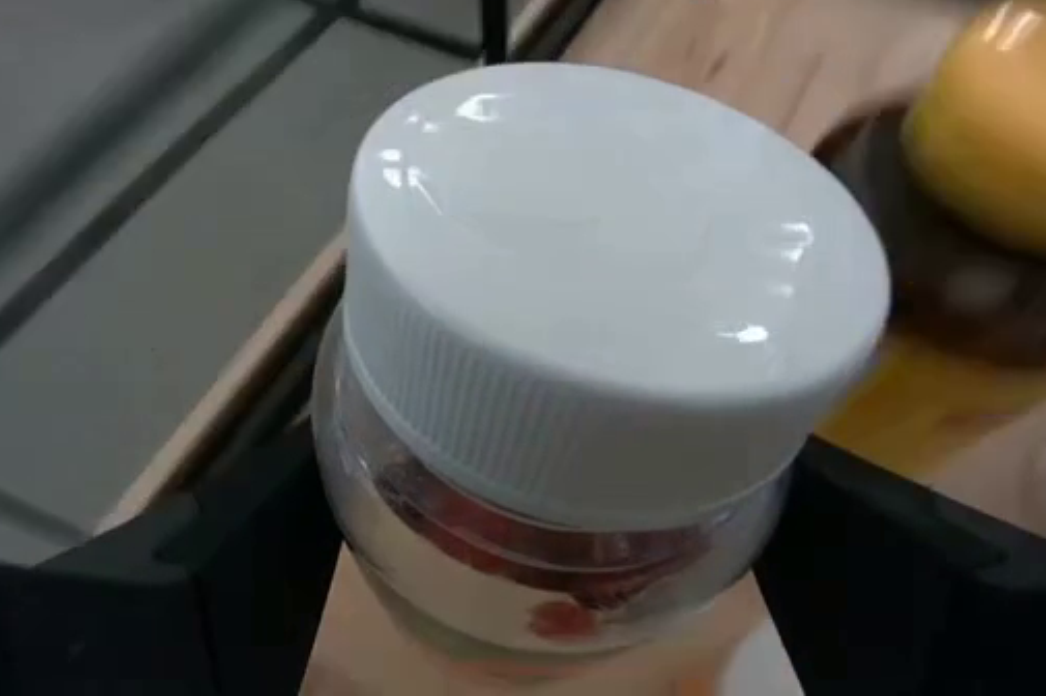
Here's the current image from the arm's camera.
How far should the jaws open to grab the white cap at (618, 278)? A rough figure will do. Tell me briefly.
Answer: Maybe 48 mm.
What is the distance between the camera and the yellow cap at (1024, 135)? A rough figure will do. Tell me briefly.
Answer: Approximately 110 mm.
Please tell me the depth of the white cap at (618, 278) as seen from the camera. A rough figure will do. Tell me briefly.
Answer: The camera is 61 mm from the white cap at (618, 278).
